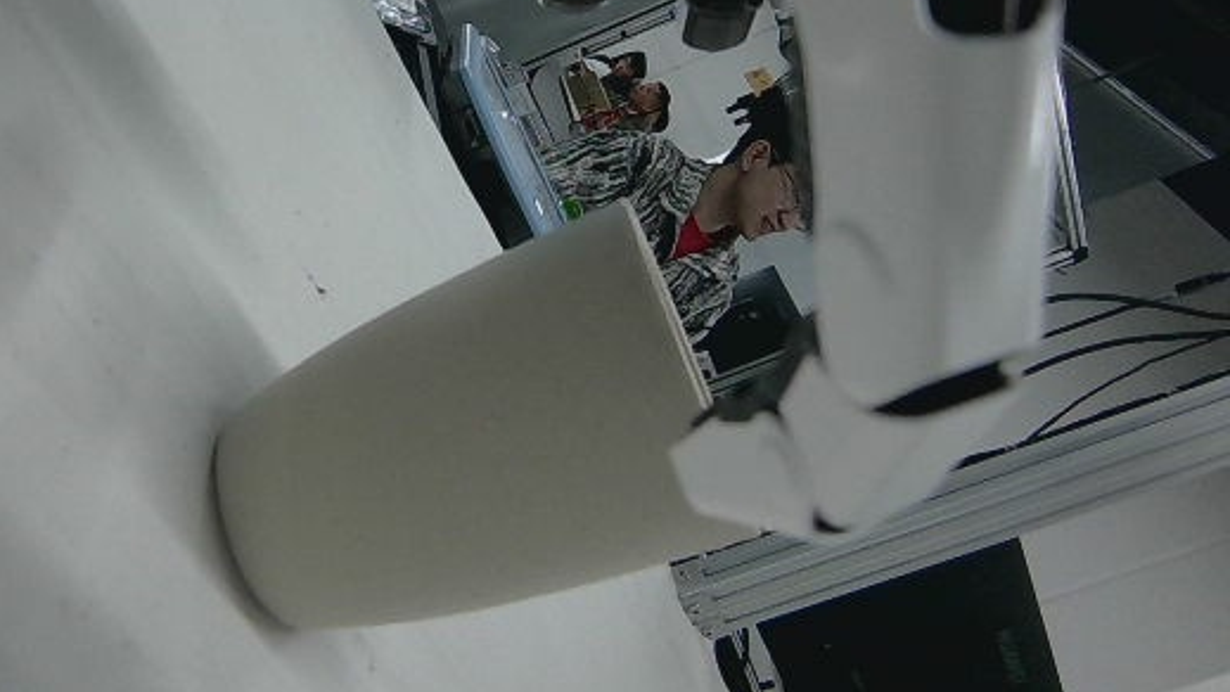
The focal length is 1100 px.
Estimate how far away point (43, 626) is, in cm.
16.7
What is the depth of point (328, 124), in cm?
41.9
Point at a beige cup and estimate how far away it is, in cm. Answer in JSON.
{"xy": [463, 456], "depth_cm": 20.5}
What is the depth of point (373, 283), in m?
0.40
